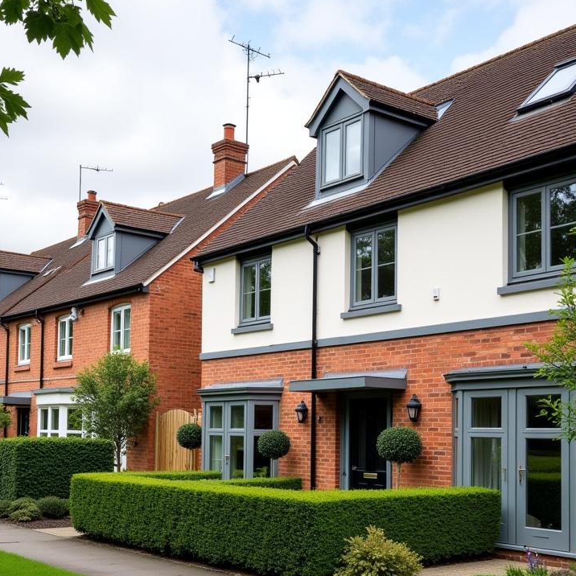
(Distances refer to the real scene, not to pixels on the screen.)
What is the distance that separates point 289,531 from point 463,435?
12.2 feet

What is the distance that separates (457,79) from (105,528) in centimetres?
1244

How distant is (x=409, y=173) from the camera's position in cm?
1590

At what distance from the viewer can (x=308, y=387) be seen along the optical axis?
15.9 m

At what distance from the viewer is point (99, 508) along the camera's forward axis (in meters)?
14.6

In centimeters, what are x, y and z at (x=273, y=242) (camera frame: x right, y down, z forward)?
(-31, -95, 1824)

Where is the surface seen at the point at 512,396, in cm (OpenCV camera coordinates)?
(321, 155, 1249)

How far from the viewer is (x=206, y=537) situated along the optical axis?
39.9ft

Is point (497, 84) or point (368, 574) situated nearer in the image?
point (368, 574)

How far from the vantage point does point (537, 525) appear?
1210 centimetres

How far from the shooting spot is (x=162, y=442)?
2257 centimetres

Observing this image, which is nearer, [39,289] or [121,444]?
[121,444]

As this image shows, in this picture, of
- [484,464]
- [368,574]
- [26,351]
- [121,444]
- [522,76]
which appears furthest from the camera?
[26,351]

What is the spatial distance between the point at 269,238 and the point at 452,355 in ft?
18.4

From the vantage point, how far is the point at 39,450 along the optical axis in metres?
19.1

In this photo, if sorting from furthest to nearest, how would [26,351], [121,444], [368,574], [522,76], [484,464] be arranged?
1. [26,351]
2. [121,444]
3. [522,76]
4. [484,464]
5. [368,574]

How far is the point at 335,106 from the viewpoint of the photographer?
17605 mm

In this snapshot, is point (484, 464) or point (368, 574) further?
point (484, 464)

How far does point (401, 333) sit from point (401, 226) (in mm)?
1870

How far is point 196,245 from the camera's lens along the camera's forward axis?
960 inches

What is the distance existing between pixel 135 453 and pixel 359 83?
11878mm

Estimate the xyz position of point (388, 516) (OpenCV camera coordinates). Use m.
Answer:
(1.32, 3.00, 11.30)

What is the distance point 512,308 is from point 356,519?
4.15 m
